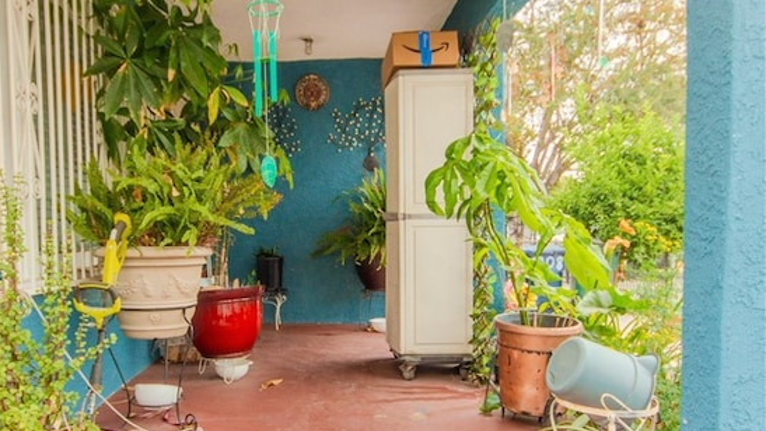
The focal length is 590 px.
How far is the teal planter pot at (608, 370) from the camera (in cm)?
176.9
